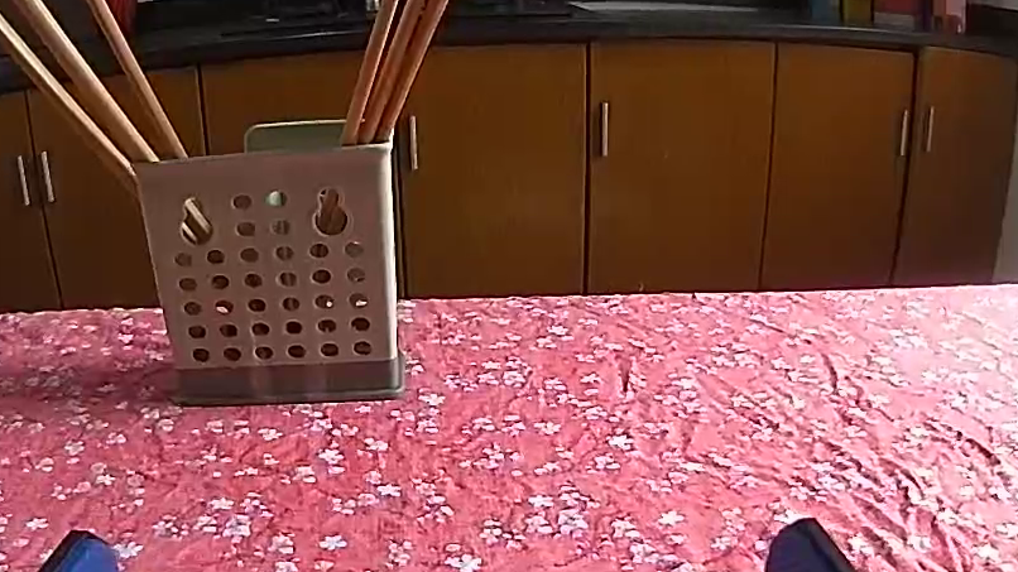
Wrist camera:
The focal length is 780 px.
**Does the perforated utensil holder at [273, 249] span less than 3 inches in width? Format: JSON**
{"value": false}

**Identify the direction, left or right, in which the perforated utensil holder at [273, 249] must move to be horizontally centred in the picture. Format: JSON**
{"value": "right"}

